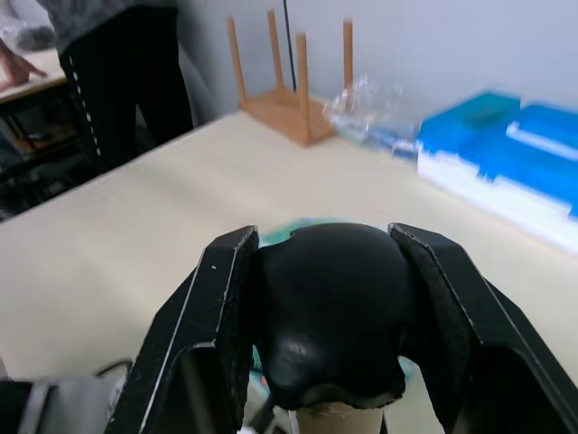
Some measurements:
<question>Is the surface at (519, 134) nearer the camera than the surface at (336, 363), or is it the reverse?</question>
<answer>The surface at (336, 363)</answer>
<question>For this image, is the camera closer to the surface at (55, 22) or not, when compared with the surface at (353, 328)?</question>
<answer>No</answer>
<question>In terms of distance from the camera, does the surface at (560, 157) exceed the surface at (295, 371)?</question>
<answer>Yes</answer>
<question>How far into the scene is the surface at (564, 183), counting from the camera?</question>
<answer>Approximately 409 millimeters</answer>
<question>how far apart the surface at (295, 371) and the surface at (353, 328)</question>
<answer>Approximately 13 millimeters</answer>
